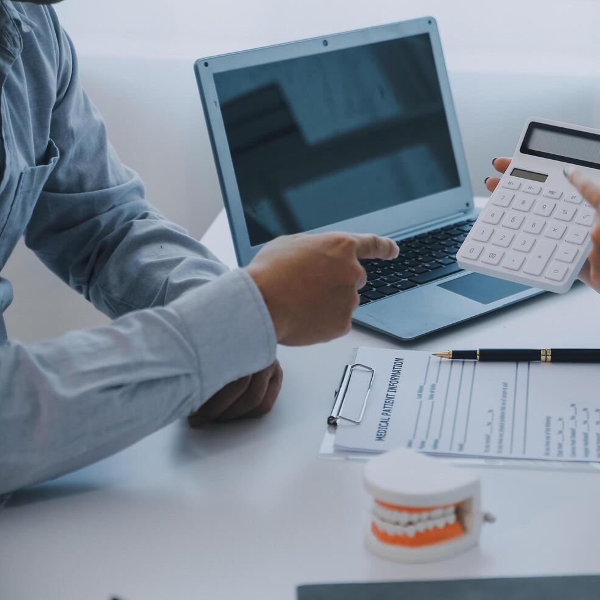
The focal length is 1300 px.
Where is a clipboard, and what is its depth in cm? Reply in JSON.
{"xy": [357, 416], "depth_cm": 91.1}
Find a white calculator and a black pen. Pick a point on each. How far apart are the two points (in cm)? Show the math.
White calculator: at (542, 207), depth ≈ 102.0 cm
Black pen: at (531, 356), depth ≈ 98.3 cm
Difference in the image plane ≈ 11.6 cm
Depth difference = 102.0 − 98.3 = 3.7 cm
Total distance = √(difference in the image plane² + depth difference²) = √(11.6² + 3.7²) = 12.2 cm
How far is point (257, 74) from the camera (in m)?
1.111
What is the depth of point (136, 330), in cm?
84.7
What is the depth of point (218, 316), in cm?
85.9
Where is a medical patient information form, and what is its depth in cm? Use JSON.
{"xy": [516, 413], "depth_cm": 91.6}
